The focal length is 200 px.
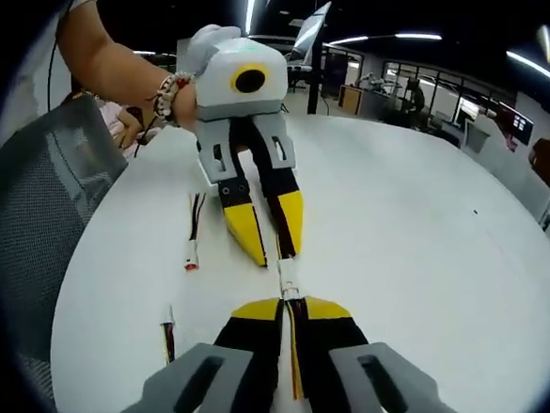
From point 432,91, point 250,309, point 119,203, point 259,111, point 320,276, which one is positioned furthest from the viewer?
point 432,91

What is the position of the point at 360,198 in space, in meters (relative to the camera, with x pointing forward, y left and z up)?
(0.222, -0.101, 0.009)

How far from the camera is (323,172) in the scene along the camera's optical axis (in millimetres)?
267

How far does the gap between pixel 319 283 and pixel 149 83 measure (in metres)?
0.290

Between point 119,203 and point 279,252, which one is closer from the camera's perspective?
point 279,252

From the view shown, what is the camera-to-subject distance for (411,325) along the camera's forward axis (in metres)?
0.101

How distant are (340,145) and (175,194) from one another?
30.6cm

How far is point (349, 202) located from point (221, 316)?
0.573 feet

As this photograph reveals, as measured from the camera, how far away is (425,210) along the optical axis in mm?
212

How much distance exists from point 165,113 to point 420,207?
34.1cm

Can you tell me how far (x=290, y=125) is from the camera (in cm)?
44.9

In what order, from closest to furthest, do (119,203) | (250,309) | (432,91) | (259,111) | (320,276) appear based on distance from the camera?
(250,309), (320,276), (259,111), (119,203), (432,91)

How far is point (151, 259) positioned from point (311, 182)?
7.73 inches

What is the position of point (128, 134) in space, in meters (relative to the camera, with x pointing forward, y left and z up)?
(0.743, 0.734, 0.363)

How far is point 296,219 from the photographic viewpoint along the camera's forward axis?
0.501 ft

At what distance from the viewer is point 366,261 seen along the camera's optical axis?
0.497ft

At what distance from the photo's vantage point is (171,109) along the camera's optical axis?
18.6 centimetres

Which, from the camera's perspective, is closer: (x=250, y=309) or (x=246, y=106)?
(x=250, y=309)

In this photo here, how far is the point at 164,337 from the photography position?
9.4 centimetres

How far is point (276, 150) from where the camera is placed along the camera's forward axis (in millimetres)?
164

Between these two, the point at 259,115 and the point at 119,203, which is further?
the point at 119,203

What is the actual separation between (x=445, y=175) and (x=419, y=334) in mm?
390

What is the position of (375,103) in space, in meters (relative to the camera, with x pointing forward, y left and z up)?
(3.916, -2.392, 2.549)
